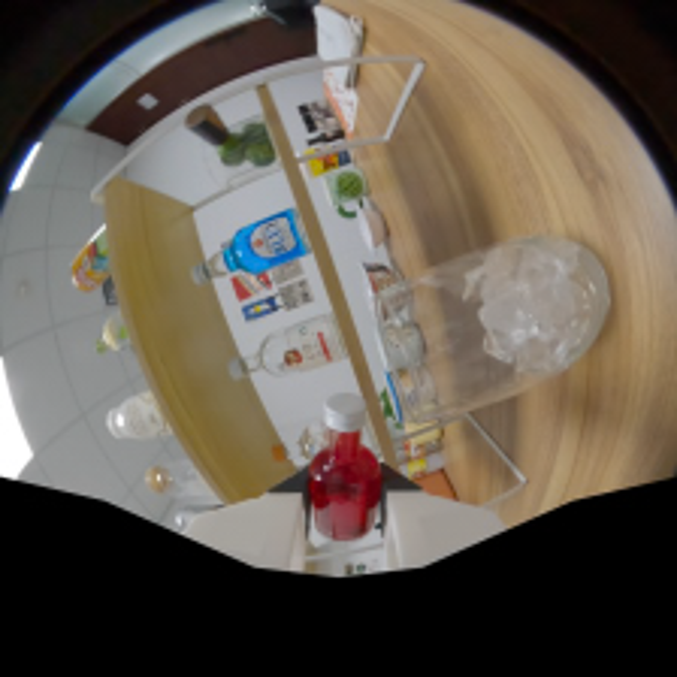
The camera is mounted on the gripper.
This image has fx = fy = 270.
In camera coordinates, the blue-labelled bottle at (270, 243) has a depth of 17.3 cm.
Of the surface at (521, 418) and the small plant at (243, 143), the more distant from the viewpoint is the surface at (521, 418).
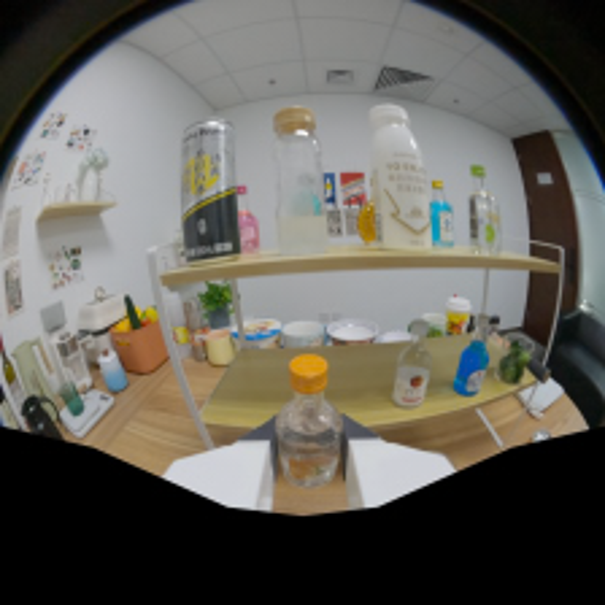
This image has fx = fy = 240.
In camera coordinates, the shelf at (357, 266) has a depth of 17.0 cm.
Of the small bottle at (309, 433) and the tan mat at (338, 379), the more distant from the viewpoint is the tan mat.
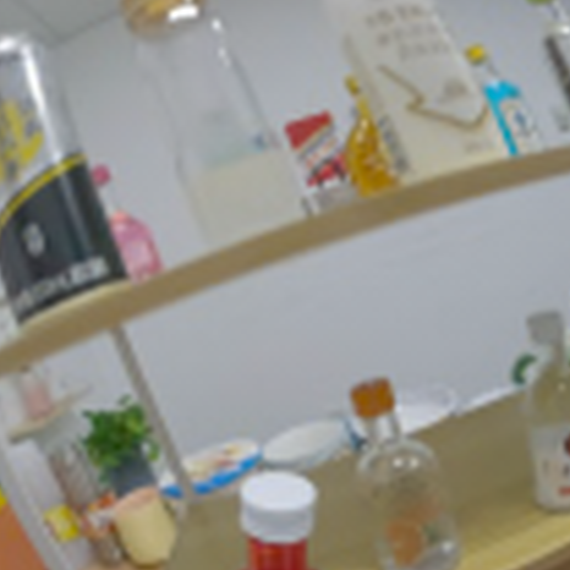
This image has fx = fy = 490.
In camera coordinates, the tall black canister at (35, 178) has a depth of 17.4 cm.
Of the cork stopper at (369, 397) and the surface at (101, 369), the more distant from the viewpoint is the surface at (101, 369).
